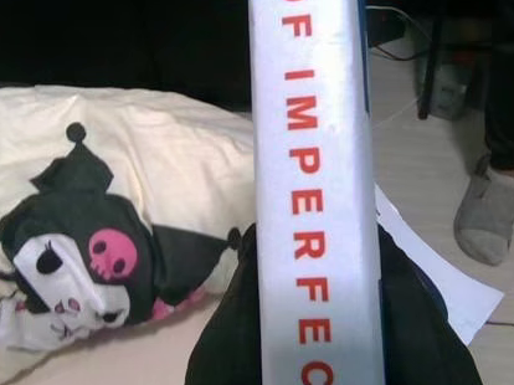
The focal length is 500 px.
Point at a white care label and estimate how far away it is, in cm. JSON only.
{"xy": [315, 200], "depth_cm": 6.4}
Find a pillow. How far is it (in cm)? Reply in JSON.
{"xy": [47, 216], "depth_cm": 39.4}
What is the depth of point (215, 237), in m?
0.43
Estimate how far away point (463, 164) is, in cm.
117.0
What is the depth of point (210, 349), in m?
0.07
